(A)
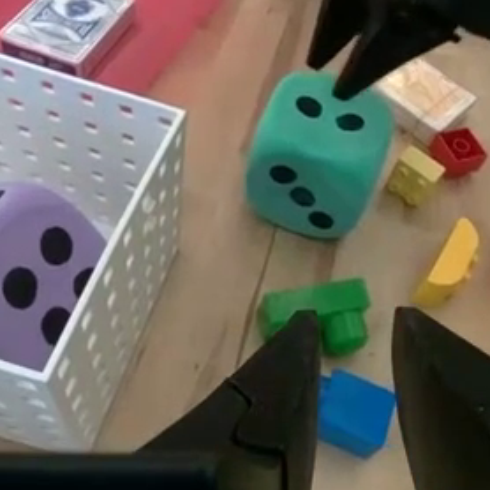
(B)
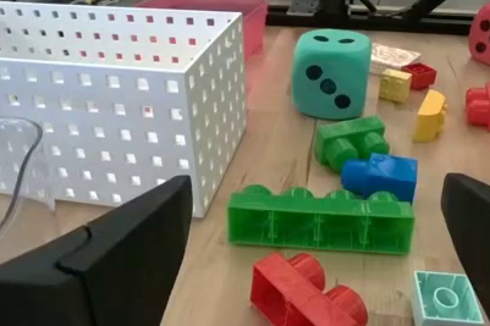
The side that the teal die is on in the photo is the right.
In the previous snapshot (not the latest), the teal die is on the right.
